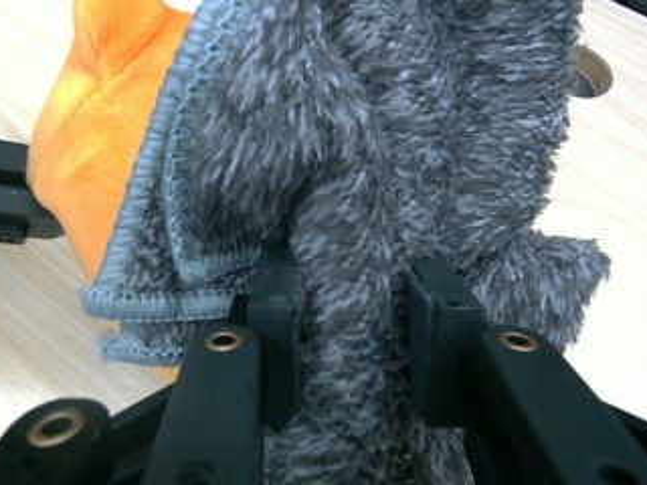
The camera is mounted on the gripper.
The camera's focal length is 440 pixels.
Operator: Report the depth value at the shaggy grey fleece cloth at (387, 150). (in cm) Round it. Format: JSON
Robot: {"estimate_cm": 9}
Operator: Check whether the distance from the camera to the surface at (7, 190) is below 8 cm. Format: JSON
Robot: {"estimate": false}
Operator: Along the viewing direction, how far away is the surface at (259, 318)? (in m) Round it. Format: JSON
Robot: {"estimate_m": 0.07}
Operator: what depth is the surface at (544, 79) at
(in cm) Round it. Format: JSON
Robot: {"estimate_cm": 9}
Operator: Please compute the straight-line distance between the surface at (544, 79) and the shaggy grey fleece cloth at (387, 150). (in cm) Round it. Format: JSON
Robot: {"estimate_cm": 4}
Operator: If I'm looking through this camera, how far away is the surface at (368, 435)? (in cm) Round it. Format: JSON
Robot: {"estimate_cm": 9}
